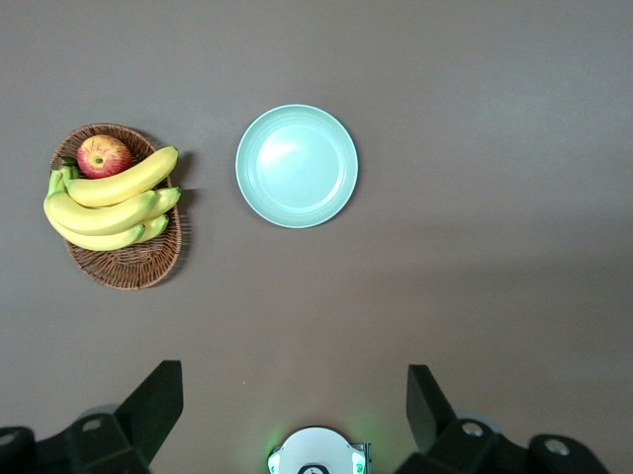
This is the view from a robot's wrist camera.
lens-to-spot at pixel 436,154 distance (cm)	63.9
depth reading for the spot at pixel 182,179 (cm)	65.6
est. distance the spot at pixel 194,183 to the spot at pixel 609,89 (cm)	70.1
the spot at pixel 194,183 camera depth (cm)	65.7
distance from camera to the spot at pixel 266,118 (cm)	61.5
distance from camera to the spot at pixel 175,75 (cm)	62.3
